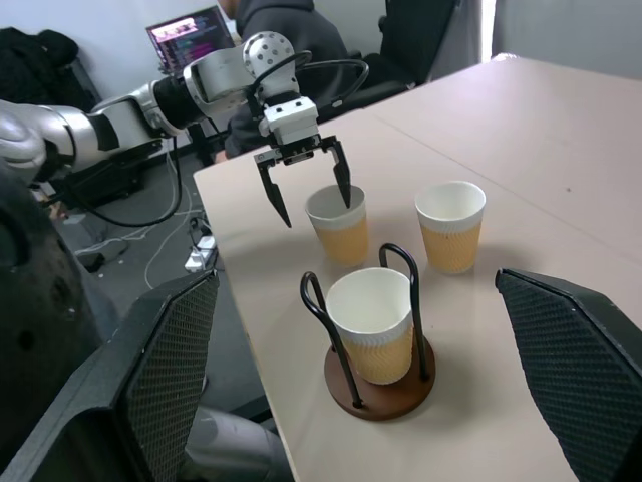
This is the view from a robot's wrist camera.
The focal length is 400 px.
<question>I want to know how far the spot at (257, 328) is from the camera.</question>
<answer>I'd estimate 438 mm.</answer>
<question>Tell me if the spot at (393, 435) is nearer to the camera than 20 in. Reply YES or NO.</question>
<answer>YES.</answer>
